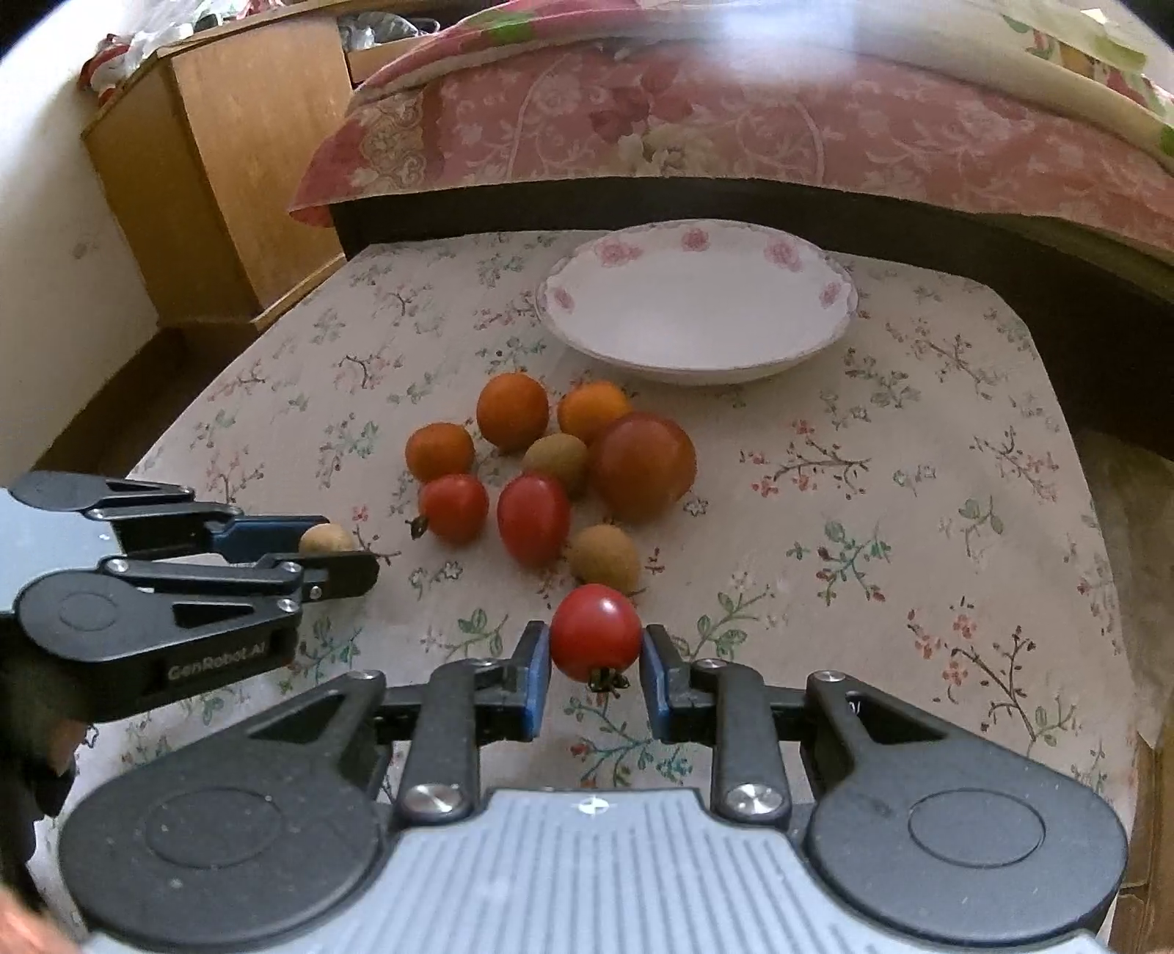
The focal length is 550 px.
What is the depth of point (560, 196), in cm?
40.1
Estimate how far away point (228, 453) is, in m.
0.295
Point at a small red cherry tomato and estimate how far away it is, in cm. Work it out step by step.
Location: (595, 635)
Opposite edges: (576, 681), (617, 590)
Size in the image = √((617 - 576)² + (681 - 590)²) = 100 px
Physical size ≈ 2.6 cm
Depth = focal length × physical size / size in the image = 550 × 2.6 / 100 = 14.3 cm
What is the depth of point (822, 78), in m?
0.273
